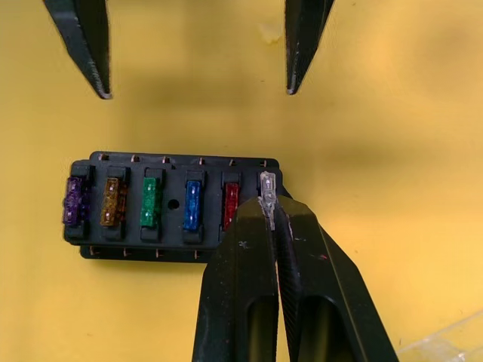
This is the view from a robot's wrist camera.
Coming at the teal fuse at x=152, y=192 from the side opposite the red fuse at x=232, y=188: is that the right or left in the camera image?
left

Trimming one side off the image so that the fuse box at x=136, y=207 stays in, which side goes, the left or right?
right

